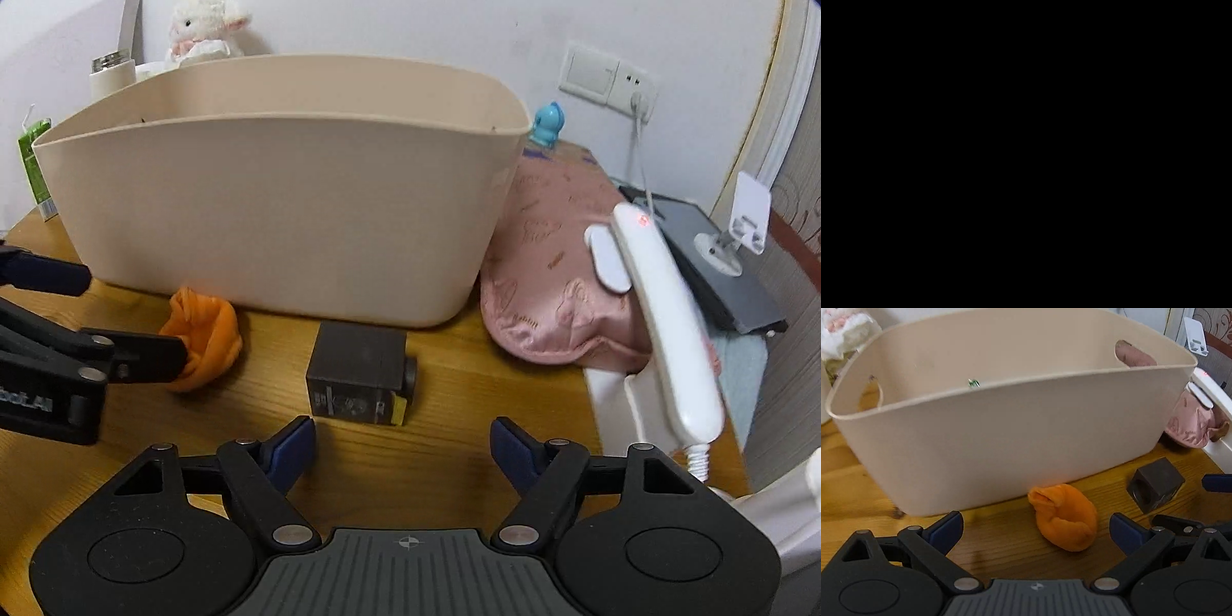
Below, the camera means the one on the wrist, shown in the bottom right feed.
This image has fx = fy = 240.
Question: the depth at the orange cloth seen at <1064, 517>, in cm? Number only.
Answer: 18.0

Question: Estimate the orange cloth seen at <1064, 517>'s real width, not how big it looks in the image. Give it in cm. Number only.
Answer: 4.8

